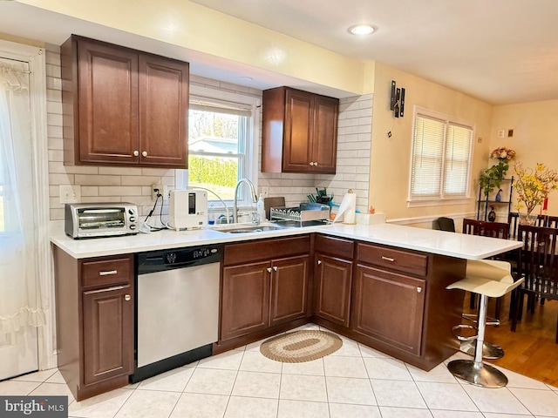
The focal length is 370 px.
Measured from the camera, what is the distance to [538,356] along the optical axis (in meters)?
2.88

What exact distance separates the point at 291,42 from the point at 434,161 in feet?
7.97

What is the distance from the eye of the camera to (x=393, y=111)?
12.4ft

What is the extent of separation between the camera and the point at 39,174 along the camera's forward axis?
7.93 feet

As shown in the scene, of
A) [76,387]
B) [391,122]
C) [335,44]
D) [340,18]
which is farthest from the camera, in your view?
[391,122]

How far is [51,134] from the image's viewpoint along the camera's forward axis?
8.07ft

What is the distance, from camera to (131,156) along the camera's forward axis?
2512mm

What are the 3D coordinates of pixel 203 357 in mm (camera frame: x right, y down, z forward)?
(-541, 1066, 2684)

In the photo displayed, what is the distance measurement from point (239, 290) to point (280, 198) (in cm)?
128

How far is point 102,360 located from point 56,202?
108 cm

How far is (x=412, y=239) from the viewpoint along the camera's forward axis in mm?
2818

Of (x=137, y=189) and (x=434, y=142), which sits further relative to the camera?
(x=434, y=142)

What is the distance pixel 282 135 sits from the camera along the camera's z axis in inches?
135

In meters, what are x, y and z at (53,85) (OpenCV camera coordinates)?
(-1.48, -0.81, 2.46)

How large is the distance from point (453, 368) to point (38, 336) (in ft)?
9.38

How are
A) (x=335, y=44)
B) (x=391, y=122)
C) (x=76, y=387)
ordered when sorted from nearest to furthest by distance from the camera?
(x=76, y=387), (x=335, y=44), (x=391, y=122)

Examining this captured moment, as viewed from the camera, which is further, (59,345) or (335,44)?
(335,44)

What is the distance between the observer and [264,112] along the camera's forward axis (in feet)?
11.8

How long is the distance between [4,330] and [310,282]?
221cm

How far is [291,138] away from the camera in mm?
3502

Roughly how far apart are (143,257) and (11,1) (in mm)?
1457

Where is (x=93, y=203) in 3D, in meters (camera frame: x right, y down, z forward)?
(-1.25, -0.04, 2.53)

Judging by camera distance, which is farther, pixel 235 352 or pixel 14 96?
pixel 235 352
